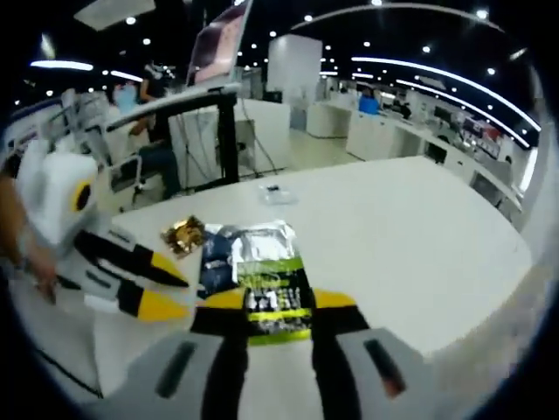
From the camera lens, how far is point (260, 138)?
5.961 feet

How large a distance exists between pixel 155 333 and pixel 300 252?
19.0cm

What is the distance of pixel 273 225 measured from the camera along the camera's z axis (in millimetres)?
253

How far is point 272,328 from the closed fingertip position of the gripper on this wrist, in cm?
5.5

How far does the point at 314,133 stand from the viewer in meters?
3.183

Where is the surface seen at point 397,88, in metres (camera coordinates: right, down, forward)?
(3.176, -3.238, 3.359)

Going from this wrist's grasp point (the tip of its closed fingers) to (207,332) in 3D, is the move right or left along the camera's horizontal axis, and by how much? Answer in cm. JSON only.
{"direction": "left", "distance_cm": 4.1}

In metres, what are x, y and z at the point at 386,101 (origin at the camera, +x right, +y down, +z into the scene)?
(2.873, -2.911, 3.684)

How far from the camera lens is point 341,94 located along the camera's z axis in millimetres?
2535

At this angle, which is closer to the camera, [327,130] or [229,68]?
[229,68]

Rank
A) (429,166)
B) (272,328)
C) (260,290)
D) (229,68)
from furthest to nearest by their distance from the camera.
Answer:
(429,166)
(229,68)
(260,290)
(272,328)

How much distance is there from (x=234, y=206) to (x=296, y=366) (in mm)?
234

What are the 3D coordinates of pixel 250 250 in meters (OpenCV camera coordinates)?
(-0.035, 0.050, 0.213)

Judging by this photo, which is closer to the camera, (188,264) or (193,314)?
(193,314)

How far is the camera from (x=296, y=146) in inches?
109.46

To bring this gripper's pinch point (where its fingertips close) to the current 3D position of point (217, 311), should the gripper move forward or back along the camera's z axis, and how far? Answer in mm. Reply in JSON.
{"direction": "back", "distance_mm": 52}

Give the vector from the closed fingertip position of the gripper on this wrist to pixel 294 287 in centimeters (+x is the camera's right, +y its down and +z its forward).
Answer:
(0.4, 2.4, 4.6)

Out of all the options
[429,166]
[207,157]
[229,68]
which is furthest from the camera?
[207,157]

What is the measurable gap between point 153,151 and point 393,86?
5.501 m

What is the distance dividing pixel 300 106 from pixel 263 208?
157.73 inches

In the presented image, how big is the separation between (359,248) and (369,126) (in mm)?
2551

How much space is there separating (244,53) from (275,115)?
3.595 metres

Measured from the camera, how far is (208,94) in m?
0.267

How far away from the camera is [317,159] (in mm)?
2380

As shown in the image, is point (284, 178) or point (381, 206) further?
point (284, 178)

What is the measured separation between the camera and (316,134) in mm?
3153

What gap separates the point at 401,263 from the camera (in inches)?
7.78
